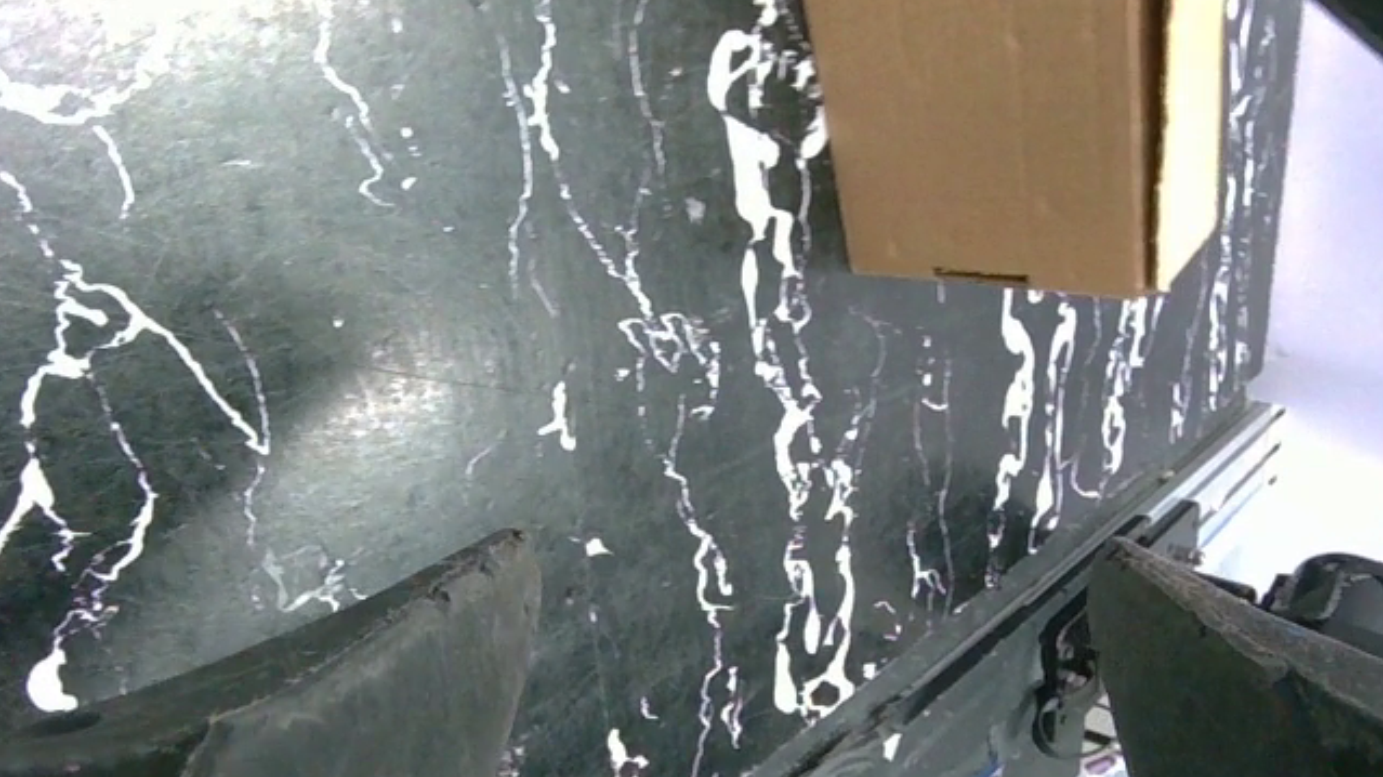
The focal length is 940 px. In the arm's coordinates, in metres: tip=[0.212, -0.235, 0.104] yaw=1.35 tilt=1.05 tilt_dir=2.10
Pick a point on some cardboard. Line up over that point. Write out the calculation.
Cardboard: pixel (1016, 31)
Going straight down, the gripper lands at: (491, 460)
Error right in the picture: about 0.105 m
Error up in the picture: about 0.094 m
Picture right, in the arm's axes = (cos(yaw), sin(yaw)) = (cos(1.35), sin(1.35)) = (0.219, 0.976)
Picture up, in the arm's axes = (-sin(yaw), cos(yaw)) = (-0.976, 0.219)
Move = error right * picture right + error up * picture up = 0.105 * (0.219, 0.976) + 0.094 * (-0.976, 0.219) = (-0.069, 0.123) m
Target = tip + move = (0.212, -0.235) + (-0.069, 0.123) = (0.143, -0.112) m
Length of the move = sqrt((-0.069)^2 + 0.123^2) = 0.141 m
Lined up to begin with (within 0.02 m)? 0.141 >= 0.02, so no
